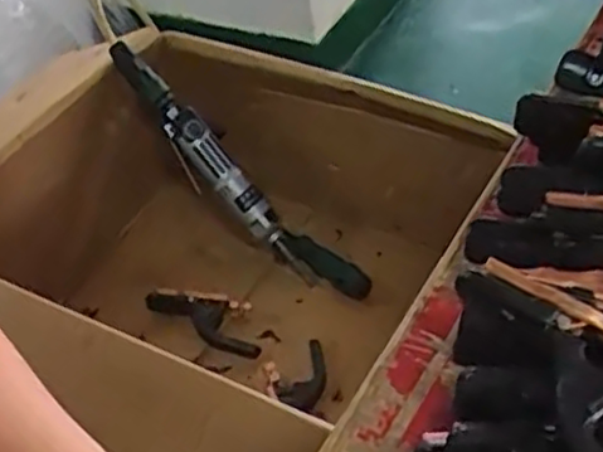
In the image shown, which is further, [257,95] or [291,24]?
[291,24]

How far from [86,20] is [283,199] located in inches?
40.61

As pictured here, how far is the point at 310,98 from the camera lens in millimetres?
832

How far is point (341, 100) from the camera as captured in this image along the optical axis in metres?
0.81

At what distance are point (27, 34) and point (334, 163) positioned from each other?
0.92 meters

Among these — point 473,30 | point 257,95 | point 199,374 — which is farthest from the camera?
point 473,30

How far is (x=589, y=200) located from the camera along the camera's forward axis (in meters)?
0.38

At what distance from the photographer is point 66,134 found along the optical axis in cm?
75.7

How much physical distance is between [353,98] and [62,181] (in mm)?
288

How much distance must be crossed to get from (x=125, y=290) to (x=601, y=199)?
22.57 inches

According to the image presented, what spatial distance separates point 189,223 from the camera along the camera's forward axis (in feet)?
3.00

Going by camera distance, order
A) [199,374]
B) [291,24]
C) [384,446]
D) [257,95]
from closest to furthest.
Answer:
[384,446]
[199,374]
[257,95]
[291,24]

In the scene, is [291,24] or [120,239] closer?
[120,239]

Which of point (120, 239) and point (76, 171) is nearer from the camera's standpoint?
point (76, 171)

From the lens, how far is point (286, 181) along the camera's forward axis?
2.947 ft

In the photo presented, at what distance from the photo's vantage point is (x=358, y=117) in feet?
2.69

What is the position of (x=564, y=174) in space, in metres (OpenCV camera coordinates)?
(0.126, -0.025, 0.404)

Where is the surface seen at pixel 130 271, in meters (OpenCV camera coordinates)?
(-0.180, 0.047, 0.870)

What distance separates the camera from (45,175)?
2.495 feet

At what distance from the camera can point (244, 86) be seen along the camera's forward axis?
0.86 m

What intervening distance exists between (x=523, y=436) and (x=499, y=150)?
0.46 m

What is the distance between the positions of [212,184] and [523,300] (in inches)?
20.99

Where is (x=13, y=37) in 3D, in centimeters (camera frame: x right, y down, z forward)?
(-53.1, -34.8, 153.5)
